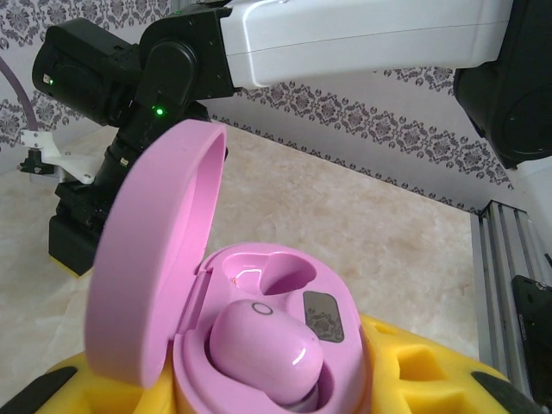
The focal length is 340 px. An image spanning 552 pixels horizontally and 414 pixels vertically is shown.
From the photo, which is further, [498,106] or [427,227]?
[427,227]

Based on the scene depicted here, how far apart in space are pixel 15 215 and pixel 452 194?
0.765 meters

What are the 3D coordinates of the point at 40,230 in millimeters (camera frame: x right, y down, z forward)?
(-302, 27, 441)

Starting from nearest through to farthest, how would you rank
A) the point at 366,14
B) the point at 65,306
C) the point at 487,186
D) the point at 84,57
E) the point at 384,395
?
the point at 384,395 < the point at 366,14 < the point at 84,57 < the point at 65,306 < the point at 487,186

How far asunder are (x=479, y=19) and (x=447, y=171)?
20.95 inches

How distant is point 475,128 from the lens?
27.1 centimetres

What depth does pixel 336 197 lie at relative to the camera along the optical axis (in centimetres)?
60.1

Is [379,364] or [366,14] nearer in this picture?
[379,364]

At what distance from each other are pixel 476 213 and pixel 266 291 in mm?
741

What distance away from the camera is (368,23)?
8.52 inches

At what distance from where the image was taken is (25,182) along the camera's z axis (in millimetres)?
506

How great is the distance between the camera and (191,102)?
0.848 feet

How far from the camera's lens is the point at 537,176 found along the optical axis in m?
0.253

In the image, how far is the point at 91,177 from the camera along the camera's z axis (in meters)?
0.312

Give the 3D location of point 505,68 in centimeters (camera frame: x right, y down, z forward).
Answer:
(14.5, -8.7, 20.6)

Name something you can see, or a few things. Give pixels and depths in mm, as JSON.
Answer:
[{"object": "empty socket", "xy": [276, 276], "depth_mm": 98}, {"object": "pink oval plastic charging case", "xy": [159, 260], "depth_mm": 50}]

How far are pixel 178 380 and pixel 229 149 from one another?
0.634 m

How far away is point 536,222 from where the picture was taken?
30.1 cm
